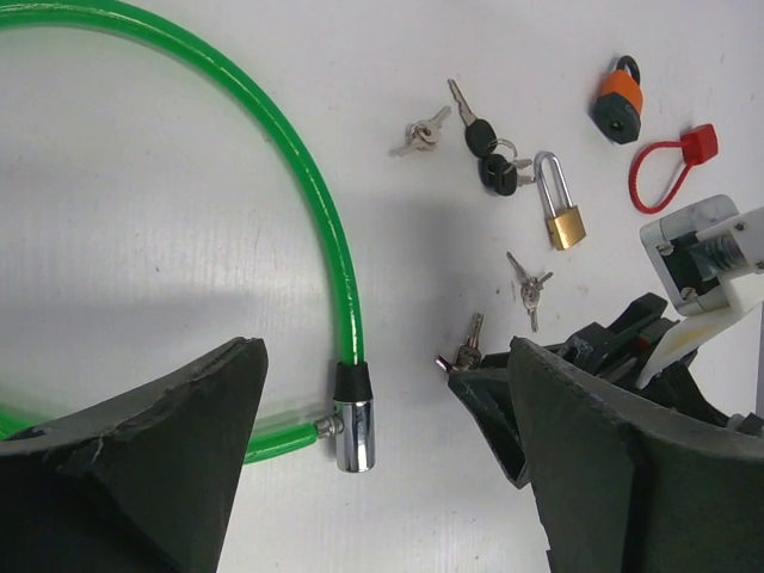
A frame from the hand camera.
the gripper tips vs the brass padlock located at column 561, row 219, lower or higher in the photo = lower
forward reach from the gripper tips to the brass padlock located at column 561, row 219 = 19 cm
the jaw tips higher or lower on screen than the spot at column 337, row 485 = higher
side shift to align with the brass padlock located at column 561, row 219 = 13 cm to the right
